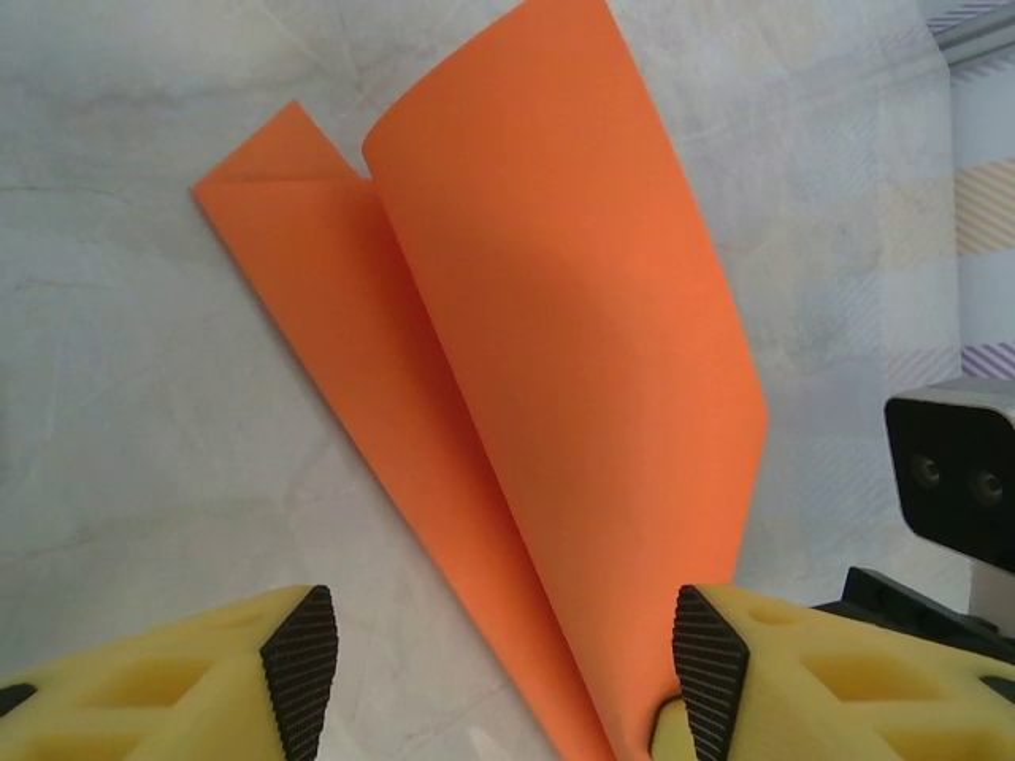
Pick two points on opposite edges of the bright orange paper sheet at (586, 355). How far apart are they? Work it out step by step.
True span: about 8.3 cm
Edges: (384, 485), (720, 270)
Apparent span = sqrt((720 - 384)^2 + (485 - 270)^2) = 399 px
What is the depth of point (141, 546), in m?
0.10
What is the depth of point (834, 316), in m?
0.34
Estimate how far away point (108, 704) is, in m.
0.06
